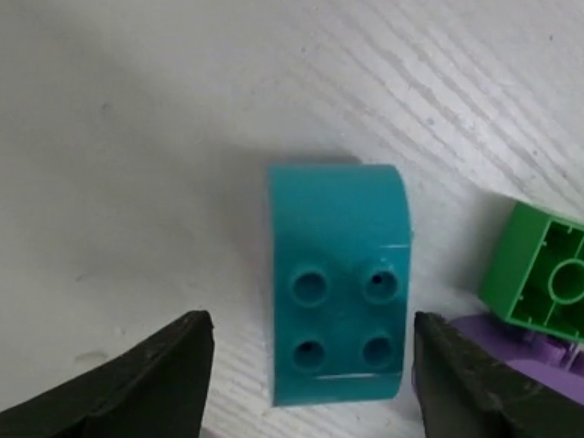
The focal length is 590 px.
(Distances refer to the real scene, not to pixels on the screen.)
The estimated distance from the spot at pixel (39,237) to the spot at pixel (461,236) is 12 centimeters.
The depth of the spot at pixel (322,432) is 18 centimeters.
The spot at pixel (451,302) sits 18 centimeters from the camera.
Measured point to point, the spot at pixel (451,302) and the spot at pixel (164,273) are 9 centimeters apart.
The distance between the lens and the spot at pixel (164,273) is 17 centimeters.
